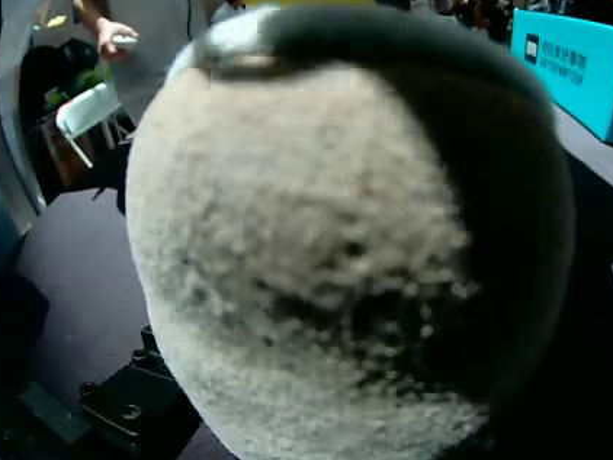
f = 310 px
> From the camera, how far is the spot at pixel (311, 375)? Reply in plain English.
I'd say 40mm.
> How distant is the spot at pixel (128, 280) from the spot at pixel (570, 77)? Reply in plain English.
The distance is about 528mm.
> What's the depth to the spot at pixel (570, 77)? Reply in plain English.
Estimated at 259mm.
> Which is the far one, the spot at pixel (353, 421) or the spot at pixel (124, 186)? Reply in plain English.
The farther one is the spot at pixel (124, 186).
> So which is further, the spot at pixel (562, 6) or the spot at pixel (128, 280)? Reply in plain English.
The spot at pixel (562, 6) is the farther one.
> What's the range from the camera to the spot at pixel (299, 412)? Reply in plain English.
About 42mm from the camera.
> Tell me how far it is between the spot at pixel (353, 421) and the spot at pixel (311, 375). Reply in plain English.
10mm
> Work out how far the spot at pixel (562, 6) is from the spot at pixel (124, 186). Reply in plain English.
4997mm
